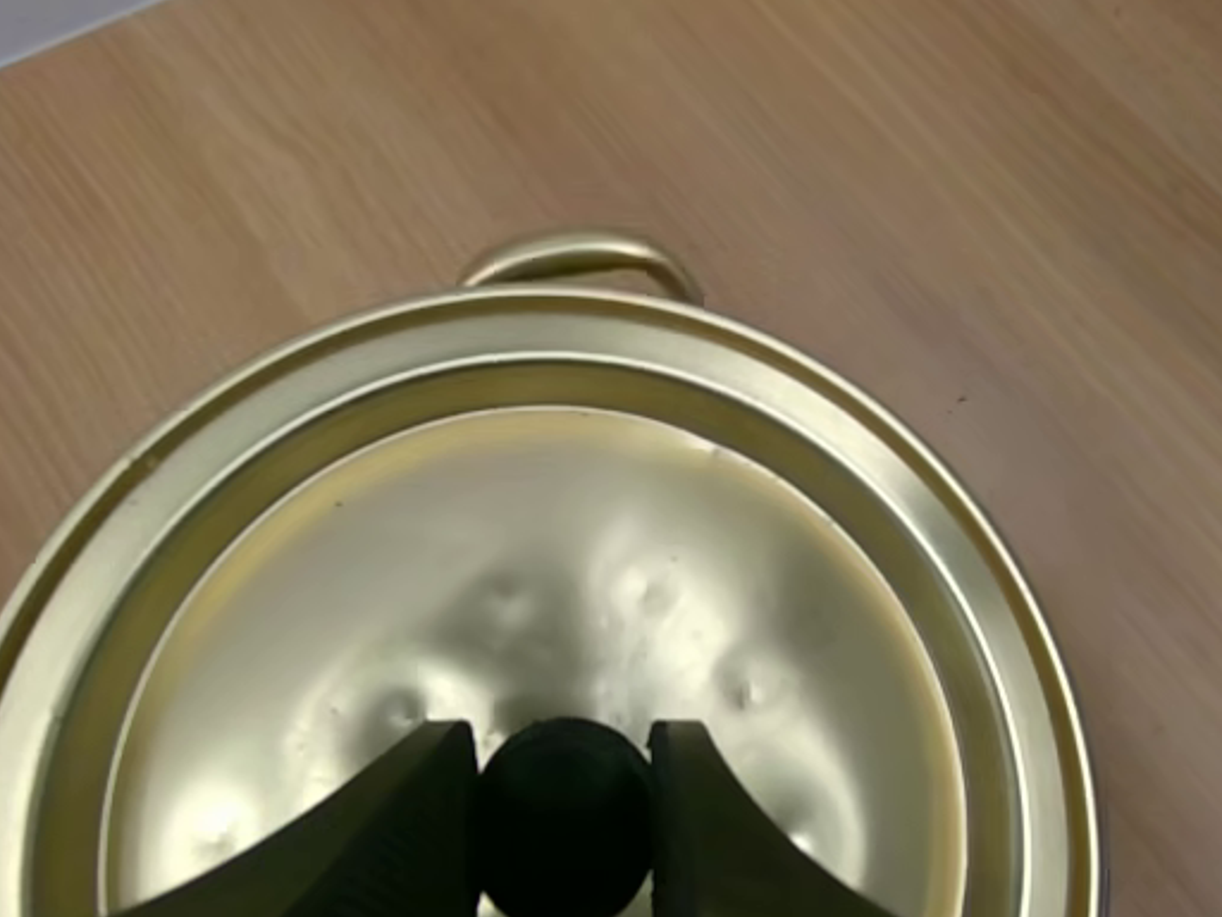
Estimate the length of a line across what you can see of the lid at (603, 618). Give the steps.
Physical span ≈ 17.1 cm
Edge pixels: (16, 595), (1049, 636)
Apparent span = sqrt((1049 - 16)^2 + (636 - 595)^2) = 1034 px
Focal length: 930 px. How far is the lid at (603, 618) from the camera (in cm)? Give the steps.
Depth = focal length * physical span / apparent span = 930 * 17.1 / 1034 = 15.4 cm
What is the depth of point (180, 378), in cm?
26.4
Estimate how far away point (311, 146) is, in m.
0.294
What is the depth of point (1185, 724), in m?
0.239
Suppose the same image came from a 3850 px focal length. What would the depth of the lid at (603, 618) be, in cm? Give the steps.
Depth = focal length * physical span / apparent span = 3850 * 17.1 / 1034 = 63.7 cm
